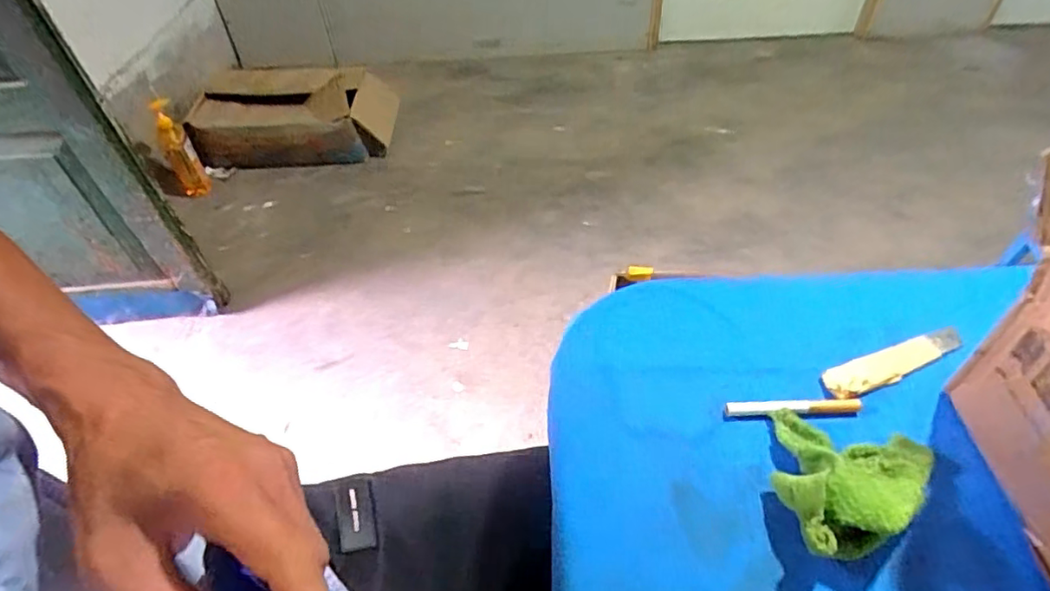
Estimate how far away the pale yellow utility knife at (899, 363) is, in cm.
38.4
